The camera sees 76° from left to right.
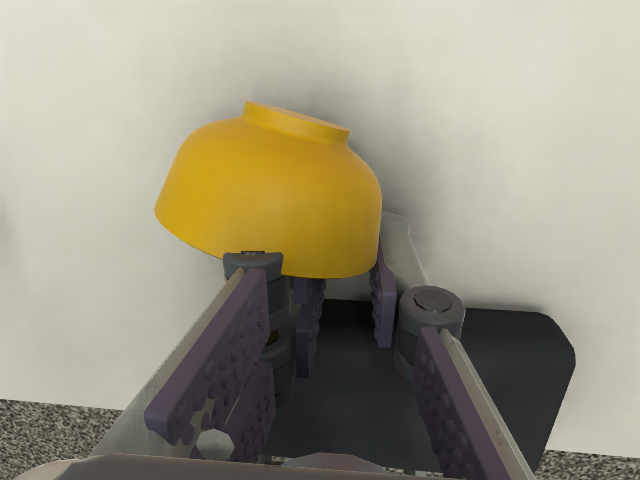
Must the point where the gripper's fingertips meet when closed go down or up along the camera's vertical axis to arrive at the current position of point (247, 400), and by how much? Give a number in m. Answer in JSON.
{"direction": "down", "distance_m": 0.028}

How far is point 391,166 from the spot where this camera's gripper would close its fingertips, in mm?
36

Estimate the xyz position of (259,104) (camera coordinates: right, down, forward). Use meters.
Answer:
(-0.016, -0.036, 0.109)

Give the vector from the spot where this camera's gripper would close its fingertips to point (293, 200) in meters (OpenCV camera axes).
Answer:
(-0.014, -0.015, -0.043)

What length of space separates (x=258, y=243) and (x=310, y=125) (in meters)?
0.03

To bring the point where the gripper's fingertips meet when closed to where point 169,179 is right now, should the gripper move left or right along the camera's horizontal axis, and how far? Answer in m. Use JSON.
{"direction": "left", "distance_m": 0.046}

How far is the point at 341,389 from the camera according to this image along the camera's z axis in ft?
0.49

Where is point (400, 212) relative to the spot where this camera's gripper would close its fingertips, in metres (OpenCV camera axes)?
(0.020, -0.016, 0.015)

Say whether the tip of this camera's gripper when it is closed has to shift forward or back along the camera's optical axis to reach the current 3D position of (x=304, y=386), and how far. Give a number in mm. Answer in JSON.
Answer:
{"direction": "forward", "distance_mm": 19}

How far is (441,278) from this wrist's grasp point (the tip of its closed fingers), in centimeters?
4.6

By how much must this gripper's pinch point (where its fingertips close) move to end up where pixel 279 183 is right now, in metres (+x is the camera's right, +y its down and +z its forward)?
(-0.017, -0.019, -0.043)

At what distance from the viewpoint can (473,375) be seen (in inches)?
3.20

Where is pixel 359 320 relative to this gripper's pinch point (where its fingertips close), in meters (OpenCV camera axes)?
(0.006, 0.023, 0.016)

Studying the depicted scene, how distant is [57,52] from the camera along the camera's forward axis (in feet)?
0.44

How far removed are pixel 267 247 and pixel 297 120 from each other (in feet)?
0.10

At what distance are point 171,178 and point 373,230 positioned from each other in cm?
5.2

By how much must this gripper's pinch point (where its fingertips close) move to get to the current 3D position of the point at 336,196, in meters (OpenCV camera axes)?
(-0.005, -0.016, -0.039)

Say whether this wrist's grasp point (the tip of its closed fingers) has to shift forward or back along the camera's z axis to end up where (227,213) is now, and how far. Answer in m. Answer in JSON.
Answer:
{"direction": "back", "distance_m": 0.043}

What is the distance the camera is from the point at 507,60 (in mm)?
123

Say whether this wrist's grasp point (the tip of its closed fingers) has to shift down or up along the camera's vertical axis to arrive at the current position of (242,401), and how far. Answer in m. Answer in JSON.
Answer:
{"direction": "down", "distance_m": 0.028}
